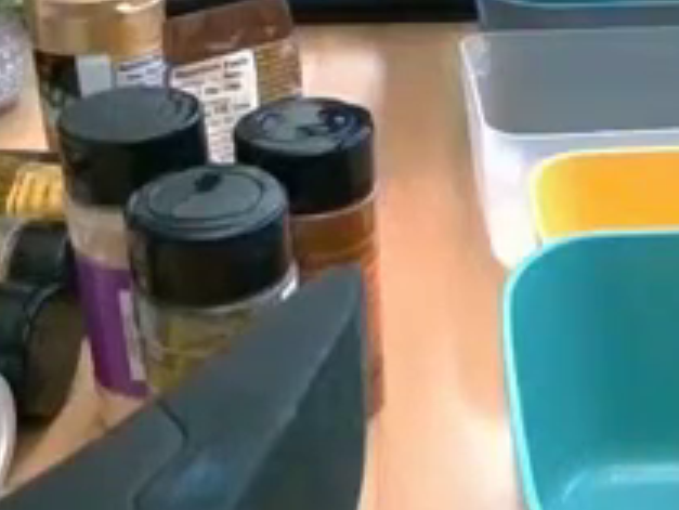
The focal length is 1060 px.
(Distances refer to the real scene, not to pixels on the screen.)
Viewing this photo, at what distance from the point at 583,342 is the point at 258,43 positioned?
0.174 m

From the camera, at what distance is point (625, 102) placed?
20.70 inches

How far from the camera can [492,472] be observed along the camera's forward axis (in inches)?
13.72

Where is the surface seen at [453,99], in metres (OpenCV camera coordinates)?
(0.069, -0.093, 0.619)

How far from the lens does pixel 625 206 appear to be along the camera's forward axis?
411 millimetres

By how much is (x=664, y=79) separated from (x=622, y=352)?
0.246 m

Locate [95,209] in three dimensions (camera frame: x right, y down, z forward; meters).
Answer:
(-0.071, -0.014, 0.320)

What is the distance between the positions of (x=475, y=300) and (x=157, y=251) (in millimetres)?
189

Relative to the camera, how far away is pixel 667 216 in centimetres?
41.2

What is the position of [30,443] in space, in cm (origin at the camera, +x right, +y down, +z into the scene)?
(-10.2, 6.2, 37.2)

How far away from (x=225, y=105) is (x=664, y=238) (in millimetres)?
173

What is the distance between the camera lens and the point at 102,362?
35.6 cm

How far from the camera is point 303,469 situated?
8.2 cm

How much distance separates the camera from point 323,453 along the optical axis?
0.287 feet

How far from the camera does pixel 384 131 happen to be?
0.580 m

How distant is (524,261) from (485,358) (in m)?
0.109

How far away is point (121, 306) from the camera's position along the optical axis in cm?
33.7
